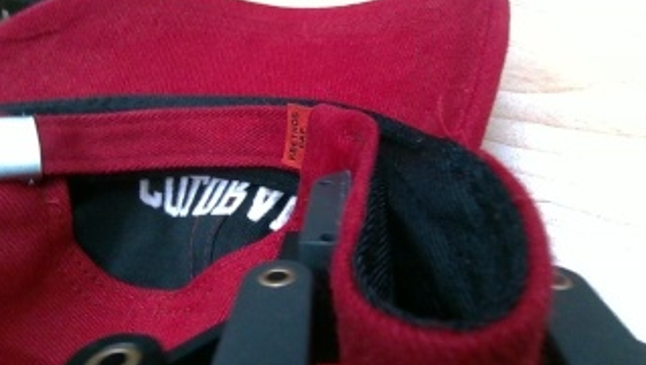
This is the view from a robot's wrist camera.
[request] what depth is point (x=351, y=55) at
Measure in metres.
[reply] 0.165m from the camera.
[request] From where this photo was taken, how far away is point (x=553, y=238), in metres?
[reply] 0.120m from the camera.
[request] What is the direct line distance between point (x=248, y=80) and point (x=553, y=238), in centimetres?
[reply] It's about 11.7cm.
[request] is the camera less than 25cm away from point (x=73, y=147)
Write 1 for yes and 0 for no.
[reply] 1
